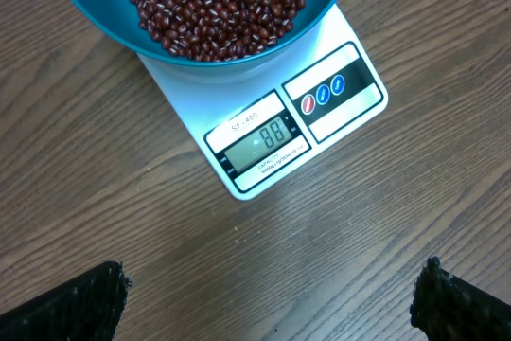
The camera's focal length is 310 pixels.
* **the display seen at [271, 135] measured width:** 2 centimetres.
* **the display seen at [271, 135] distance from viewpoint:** 25 centimetres.
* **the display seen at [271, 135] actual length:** 5 centimetres.
